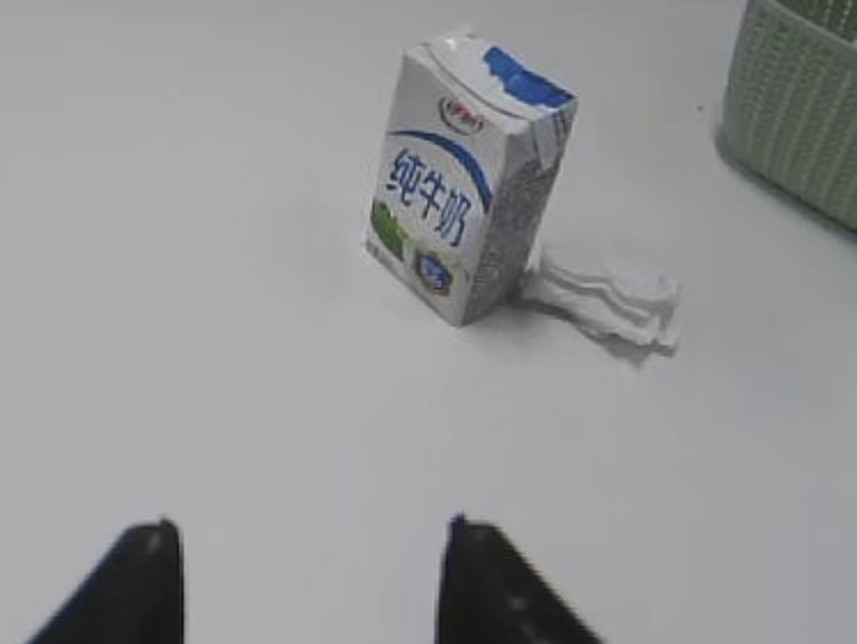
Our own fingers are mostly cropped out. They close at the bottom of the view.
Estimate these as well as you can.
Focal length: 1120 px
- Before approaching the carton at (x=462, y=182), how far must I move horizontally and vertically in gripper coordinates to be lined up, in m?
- Move the gripper 0.063m to the right and 0.036m down.
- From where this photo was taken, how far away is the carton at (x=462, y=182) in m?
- It's 0.446m away.
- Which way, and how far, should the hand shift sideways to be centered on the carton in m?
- 0.063m to the right, more or less.
